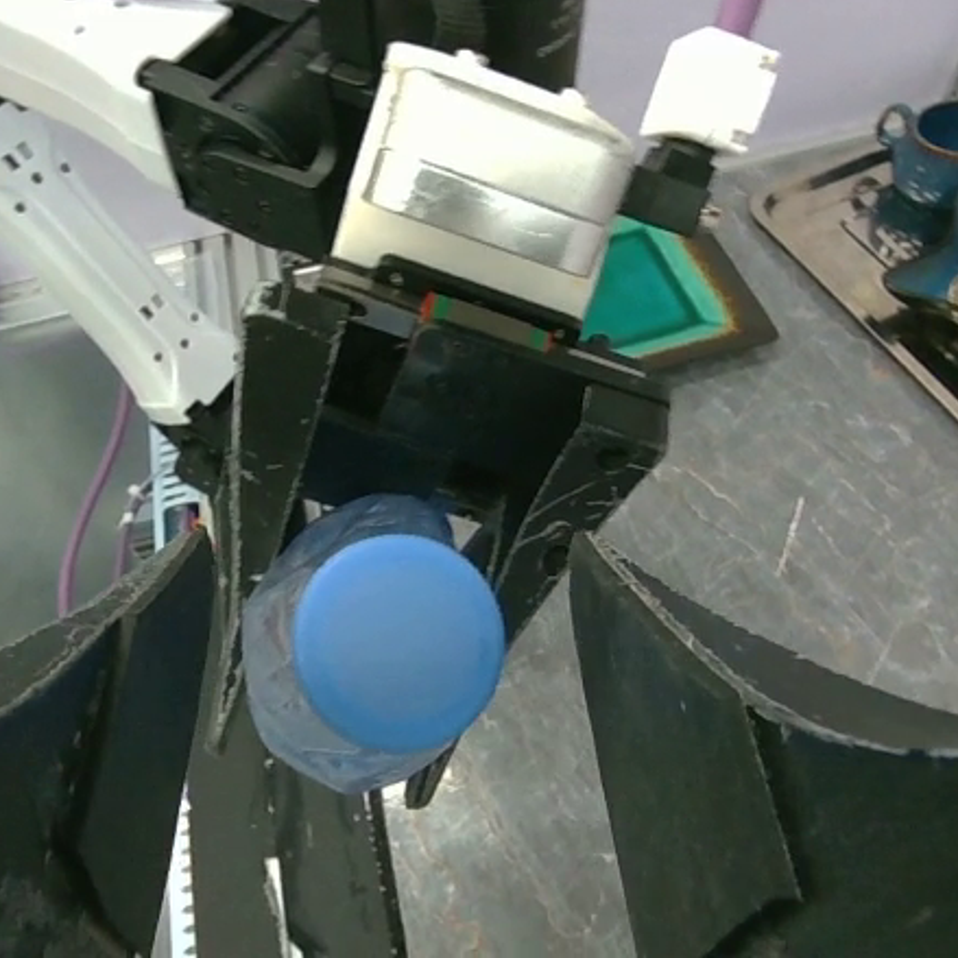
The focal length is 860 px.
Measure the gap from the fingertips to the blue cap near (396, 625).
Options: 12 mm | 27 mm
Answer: 27 mm
